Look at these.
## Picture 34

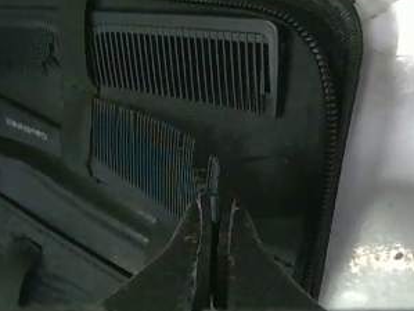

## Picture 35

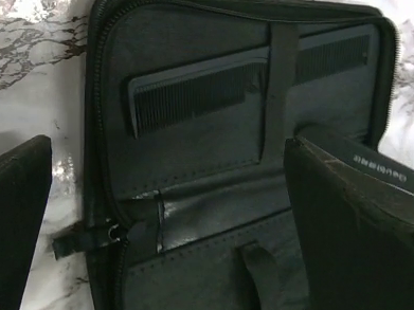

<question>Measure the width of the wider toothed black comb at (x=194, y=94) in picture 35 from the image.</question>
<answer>1.0 inches</answer>
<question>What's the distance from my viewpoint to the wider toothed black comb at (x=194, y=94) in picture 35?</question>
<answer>7.4 inches</answer>
